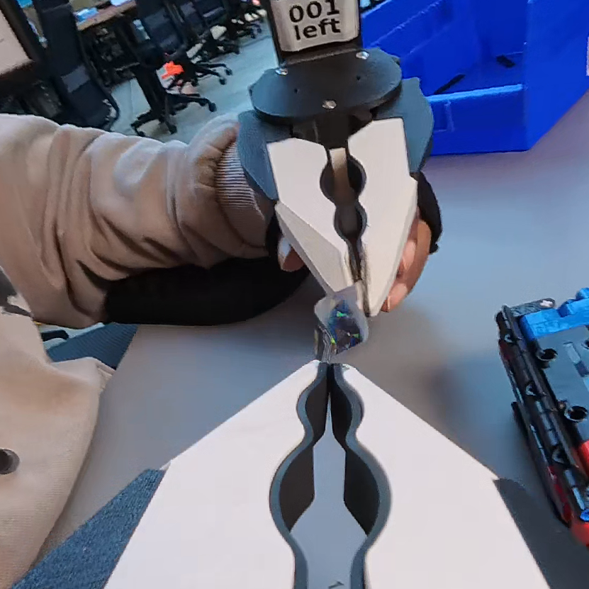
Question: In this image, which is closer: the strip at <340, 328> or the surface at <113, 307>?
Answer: strip at <340, 328>

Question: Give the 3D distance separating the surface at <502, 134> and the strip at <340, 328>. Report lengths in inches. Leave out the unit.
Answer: 13.9

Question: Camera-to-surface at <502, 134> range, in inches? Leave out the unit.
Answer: 18.7

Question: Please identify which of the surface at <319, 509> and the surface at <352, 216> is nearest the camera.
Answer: surface at <319, 509>

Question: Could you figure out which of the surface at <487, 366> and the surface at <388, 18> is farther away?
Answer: surface at <388, 18>

